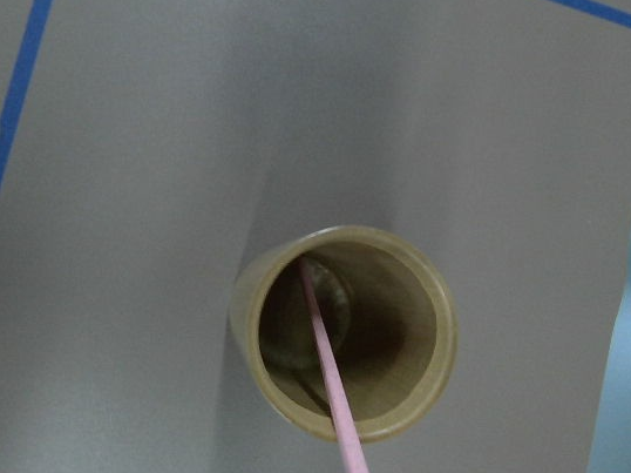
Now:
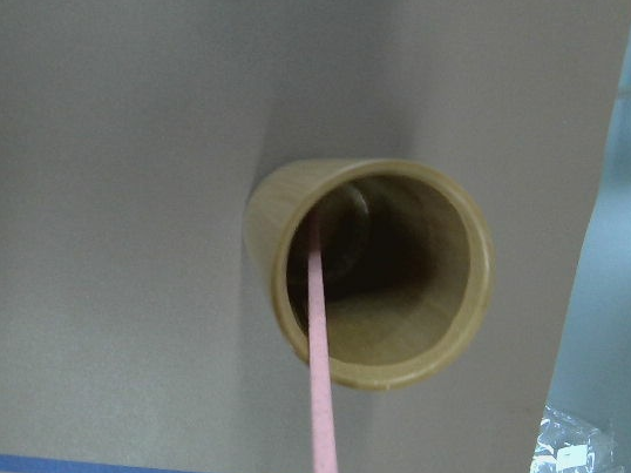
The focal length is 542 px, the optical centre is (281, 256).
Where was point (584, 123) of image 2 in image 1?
[607, 225]
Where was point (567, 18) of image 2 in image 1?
[587, 132]
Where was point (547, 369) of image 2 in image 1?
[580, 459]
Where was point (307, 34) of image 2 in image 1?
[359, 137]
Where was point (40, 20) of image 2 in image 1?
[129, 115]
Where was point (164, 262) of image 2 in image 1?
[220, 335]
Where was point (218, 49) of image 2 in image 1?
[281, 147]
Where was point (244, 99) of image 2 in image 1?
[301, 190]
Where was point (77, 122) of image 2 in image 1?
[153, 204]
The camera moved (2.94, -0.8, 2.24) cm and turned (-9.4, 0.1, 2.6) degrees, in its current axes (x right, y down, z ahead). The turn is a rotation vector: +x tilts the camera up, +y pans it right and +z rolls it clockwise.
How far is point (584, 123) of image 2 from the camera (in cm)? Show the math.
In image 1: (607, 225)
Lens distortion: small
Without the rotation = (607, 225) rotated by (9.4, -0.1, -2.6) degrees = (610, 119)
Disparity in x = 610 - 584 = 26 px
Pixels from centre = 610 - 281 = 329 px
Depth = (focal length * move right - pixels from centre * move ahead) / disparity = (542 * 2.94 - 329 * 2.24) / 26 = (1593.48 - 736.96) / 26 = 856.52 / 26 = 32.9 cm
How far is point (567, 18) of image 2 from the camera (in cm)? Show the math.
In image 1: (587, 132)
Lens distortion: small
Without the rotation = (587, 132) rotated by (9.4, -0.1, -2.6) degrees = (594, 19)
Disparity in x = 594 - 567 = 27 px
Pixels from centre = 594 - 281 = 313 px
Depth = (focal length * move right - pixels from centre * move ahead) / disparity = (542 * 2.94 - 313 * 2.24) / 27 = (1593.48 - 701.12) / 27 = 892.36 / 27 = 33.1 cm
